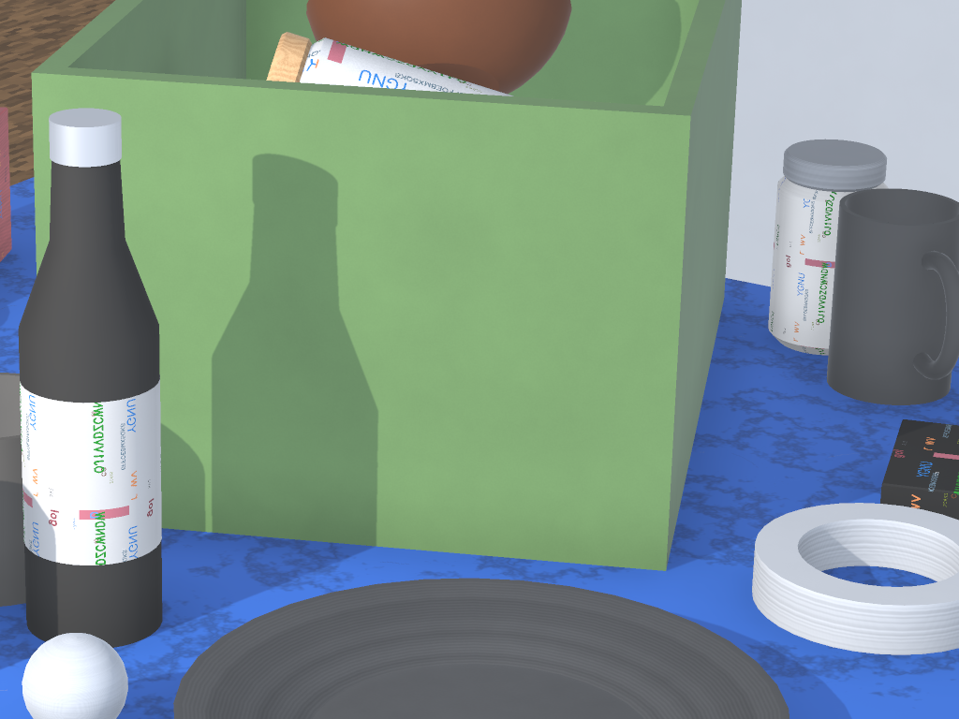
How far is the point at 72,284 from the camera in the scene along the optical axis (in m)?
1.232

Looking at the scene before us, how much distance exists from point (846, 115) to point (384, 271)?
2.085 feet

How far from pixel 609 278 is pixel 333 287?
12.7cm

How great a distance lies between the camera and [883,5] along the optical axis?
186.7 centimetres

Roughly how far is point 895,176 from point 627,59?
28.1 centimetres

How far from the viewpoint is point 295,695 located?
4.026ft

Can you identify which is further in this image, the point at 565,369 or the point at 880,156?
the point at 880,156

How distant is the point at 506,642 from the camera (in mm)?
1279

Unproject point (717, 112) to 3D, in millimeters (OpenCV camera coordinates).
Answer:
(123, -127, 1520)

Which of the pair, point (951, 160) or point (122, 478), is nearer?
point (122, 478)

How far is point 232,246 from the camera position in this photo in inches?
53.20

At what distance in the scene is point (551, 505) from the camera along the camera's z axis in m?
1.372

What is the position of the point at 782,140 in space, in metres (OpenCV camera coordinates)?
(0.199, -0.143, 1.930)

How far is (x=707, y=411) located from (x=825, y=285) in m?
0.120

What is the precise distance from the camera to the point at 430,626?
1.284 metres

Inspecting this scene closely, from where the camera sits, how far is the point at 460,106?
1.313 meters

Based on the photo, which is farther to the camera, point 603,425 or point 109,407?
point 603,425
